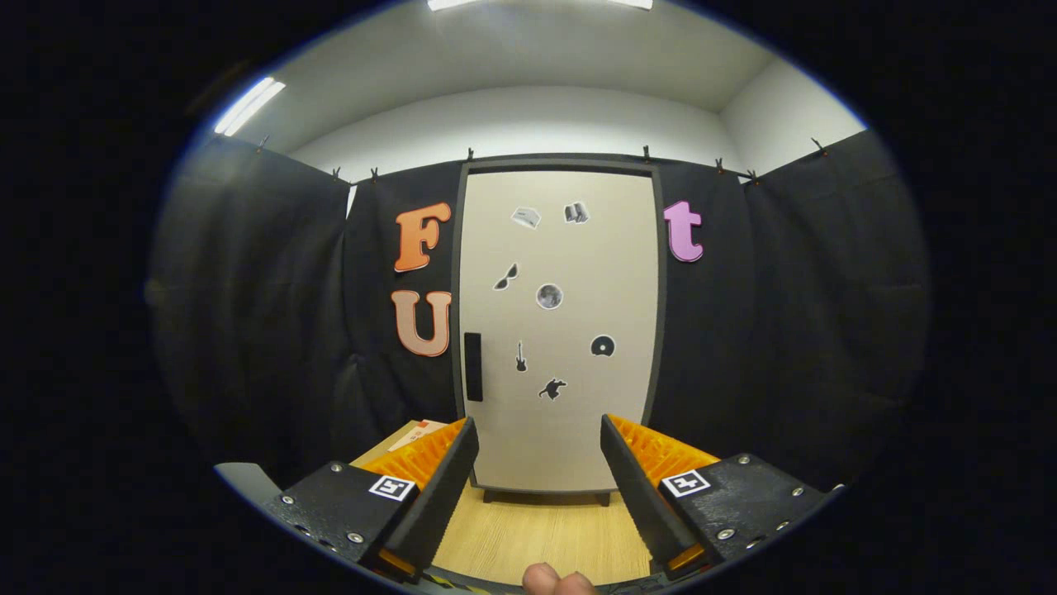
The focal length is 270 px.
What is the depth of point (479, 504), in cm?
52.9
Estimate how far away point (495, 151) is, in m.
0.998
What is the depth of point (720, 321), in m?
0.892
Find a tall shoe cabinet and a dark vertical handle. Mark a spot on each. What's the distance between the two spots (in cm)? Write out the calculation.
Tall shoe cabinet: at (561, 330), depth ~ 42.3 cm
Dark vertical handle: at (473, 366), depth ~ 43.0 cm
Offset across the image ~ 15.9 cm
Depth offset = 43.0 - 42.3 = 0.7 cm
Distance = sqrt(offset across the image**2 + depth offset**2) = sqrt(15.9**2 + 0.7**2) = 15.9 cm
